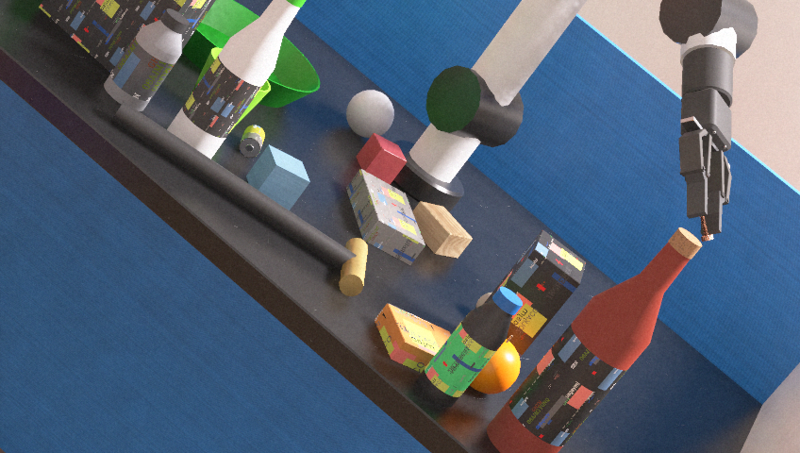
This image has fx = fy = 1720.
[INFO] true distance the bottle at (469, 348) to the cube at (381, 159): 1.8 ft
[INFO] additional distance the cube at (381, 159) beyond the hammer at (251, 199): 1.2 ft
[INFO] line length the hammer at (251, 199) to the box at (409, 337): 0.8 ft
